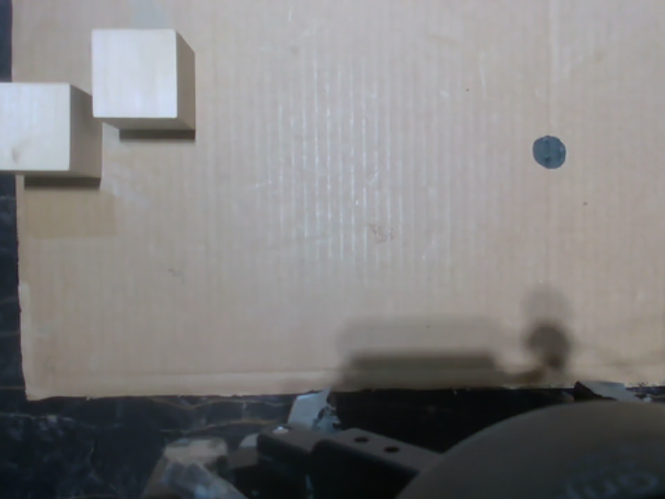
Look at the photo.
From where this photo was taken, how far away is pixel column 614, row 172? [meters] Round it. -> Roughly 0.41 m from the viewpoint.
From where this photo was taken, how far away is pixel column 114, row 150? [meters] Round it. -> Roughly 0.41 m from the viewpoint.
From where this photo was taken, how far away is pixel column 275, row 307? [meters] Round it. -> Roughly 0.42 m from the viewpoint.
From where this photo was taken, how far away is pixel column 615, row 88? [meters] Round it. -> Roughly 0.41 m from the viewpoint.
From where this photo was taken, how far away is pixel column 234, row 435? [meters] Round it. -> Roughly 0.42 m from the viewpoint.
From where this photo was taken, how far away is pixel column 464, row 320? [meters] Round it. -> Roughly 0.42 m from the viewpoint.
